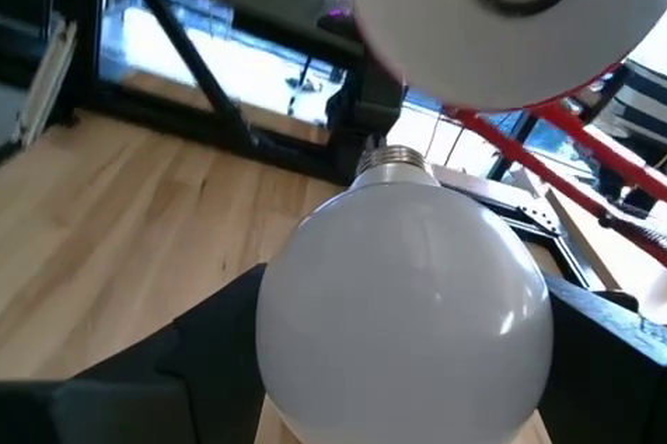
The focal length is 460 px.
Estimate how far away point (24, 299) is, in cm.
35.6
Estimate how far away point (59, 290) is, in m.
0.37
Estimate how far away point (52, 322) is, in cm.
34.8
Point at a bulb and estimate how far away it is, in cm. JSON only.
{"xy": [404, 313], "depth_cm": 7.0}
